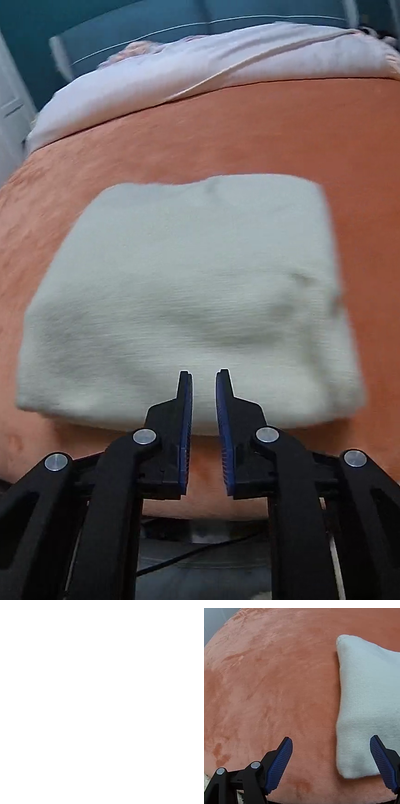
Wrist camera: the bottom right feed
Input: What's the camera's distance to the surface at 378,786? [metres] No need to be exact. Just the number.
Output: 0.17
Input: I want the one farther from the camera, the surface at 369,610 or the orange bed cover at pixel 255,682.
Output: surface at 369,610
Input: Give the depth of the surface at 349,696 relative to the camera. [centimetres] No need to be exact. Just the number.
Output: 19
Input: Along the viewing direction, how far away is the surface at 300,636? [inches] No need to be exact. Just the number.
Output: 14
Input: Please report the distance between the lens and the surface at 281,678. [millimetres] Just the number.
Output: 285
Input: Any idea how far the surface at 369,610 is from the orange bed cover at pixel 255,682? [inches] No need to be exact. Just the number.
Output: 22
